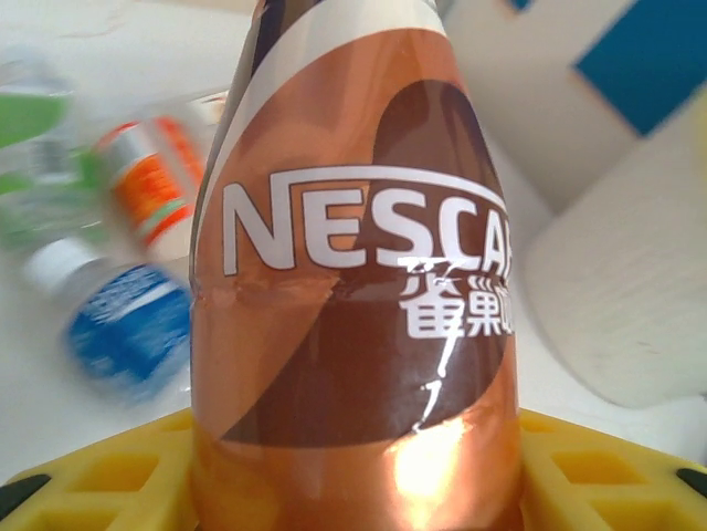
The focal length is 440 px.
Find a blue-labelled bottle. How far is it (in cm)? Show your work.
Location: (129, 324)
Edges: (69, 348), (151, 266)
Size in the image = sqrt((151 - 69)^2 + (348 - 266)^2) = 116 px
Real size ≈ 5.4 cm
Depth = focal length * real size / size in the image = 440 * 5.4 / 116 = 20.5 cm
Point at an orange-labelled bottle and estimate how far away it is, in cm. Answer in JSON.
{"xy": [156, 181], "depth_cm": 26.1}
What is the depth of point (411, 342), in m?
0.055
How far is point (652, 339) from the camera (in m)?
0.354
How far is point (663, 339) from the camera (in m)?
0.349
